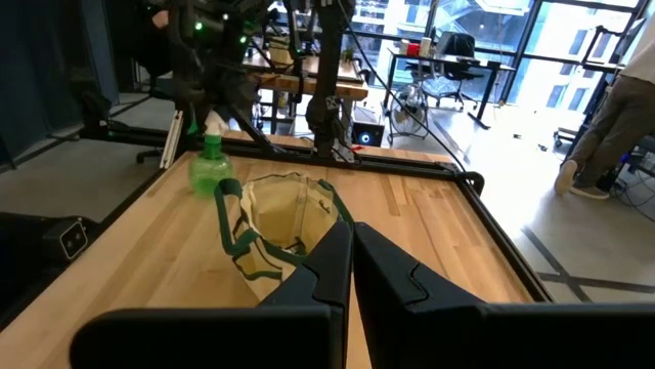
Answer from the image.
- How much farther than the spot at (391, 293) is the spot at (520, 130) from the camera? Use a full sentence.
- Subtracting the depth of the spot at (391, 293) from that of the spot at (520, 130) gives 3.87 m.
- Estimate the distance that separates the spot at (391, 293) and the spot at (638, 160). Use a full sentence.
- The real-world distance between the spot at (391, 293) and the spot at (638, 160) is approximately 4.01 m.
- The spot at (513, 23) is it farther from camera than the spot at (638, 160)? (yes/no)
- yes
